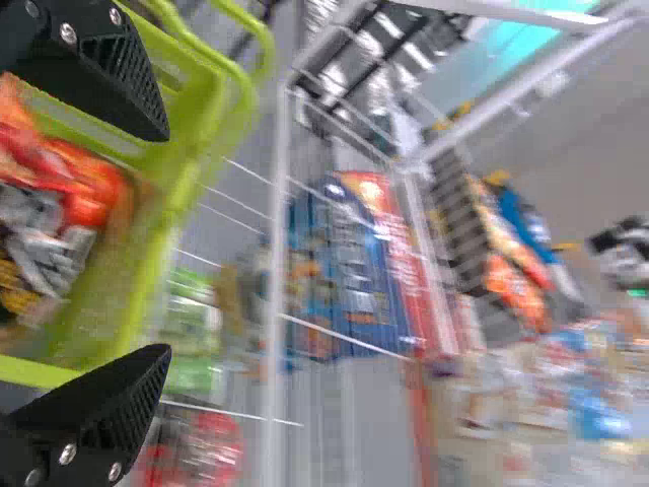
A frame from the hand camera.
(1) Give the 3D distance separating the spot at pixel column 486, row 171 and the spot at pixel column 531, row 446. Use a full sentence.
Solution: The segment joining the spot at pixel column 486, row 171 and the spot at pixel column 531, row 446 has a length of 1.90 metres.
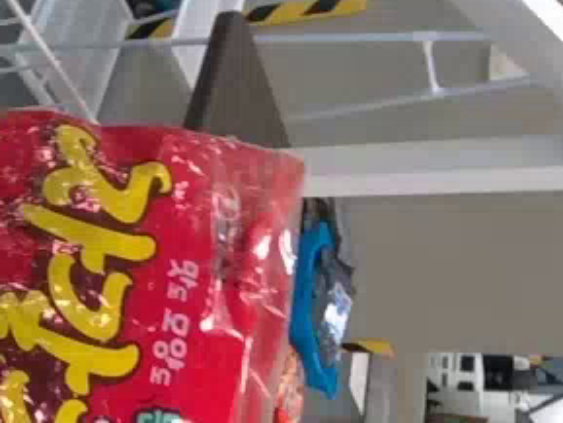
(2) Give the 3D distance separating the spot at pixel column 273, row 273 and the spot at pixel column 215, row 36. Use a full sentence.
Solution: The segment joining the spot at pixel column 273, row 273 and the spot at pixel column 215, row 36 has a length of 1.08 metres.
